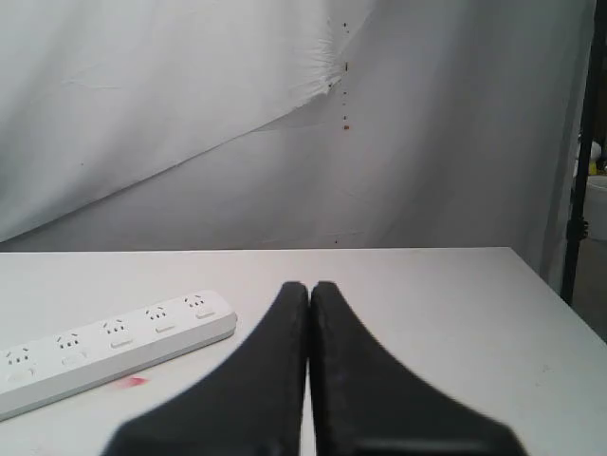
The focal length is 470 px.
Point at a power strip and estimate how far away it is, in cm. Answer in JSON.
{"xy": [105, 347], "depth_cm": 44.7}
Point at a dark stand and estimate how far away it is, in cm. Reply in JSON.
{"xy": [579, 190], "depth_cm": 89.1}
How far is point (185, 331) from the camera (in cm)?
48.6
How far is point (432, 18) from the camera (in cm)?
86.4
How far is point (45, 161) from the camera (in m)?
0.922
